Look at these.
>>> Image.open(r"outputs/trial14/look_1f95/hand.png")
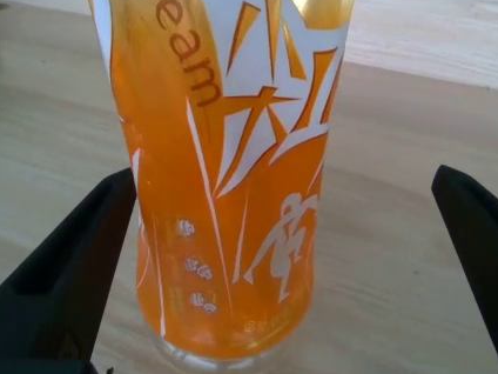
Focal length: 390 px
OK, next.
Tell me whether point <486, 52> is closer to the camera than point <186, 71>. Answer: Nope.
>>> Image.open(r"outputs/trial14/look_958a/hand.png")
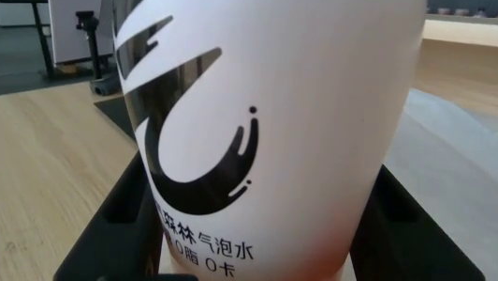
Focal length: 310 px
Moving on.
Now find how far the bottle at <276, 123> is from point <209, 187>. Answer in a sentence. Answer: The bottle at <276, 123> lies at a distance from point <209, 187> of about 21 mm.
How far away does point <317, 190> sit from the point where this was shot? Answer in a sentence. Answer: In camera coordinates, point <317, 190> has a depth of 68 mm.
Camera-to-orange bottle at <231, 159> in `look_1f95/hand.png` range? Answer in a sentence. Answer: Looking through the camera, the orange bottle at <231, 159> in `look_1f95/hand.png` is about 84 mm away.
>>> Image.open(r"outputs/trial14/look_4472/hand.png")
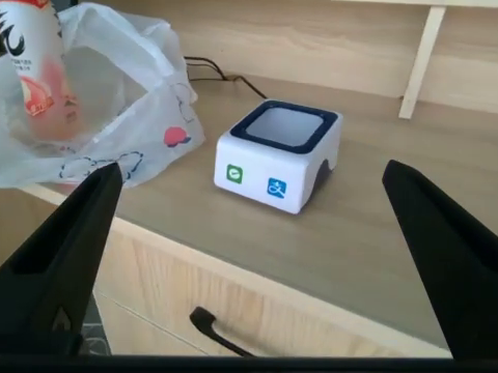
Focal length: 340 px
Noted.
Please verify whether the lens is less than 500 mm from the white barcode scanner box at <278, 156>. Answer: Yep.
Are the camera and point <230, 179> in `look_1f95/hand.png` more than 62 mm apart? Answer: Yep.
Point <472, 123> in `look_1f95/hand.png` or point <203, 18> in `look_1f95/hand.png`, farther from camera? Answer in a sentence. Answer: Ranking point <472, 123> in `look_1f95/hand.png` and point <203, 18> in `look_1f95/hand.png` by depth, the farther comes out as point <472, 123> in `look_1f95/hand.png`.
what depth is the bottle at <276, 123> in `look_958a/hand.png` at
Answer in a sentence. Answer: The depth at the bottle at <276, 123> in `look_958a/hand.png` is 60 mm.
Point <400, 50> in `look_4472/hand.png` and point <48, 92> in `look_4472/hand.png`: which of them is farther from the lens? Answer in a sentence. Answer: Out of point <400, 50> in `look_4472/hand.png` and point <48, 92> in `look_4472/hand.png`, the one further from the camera is point <400, 50> in `look_4472/hand.png`.
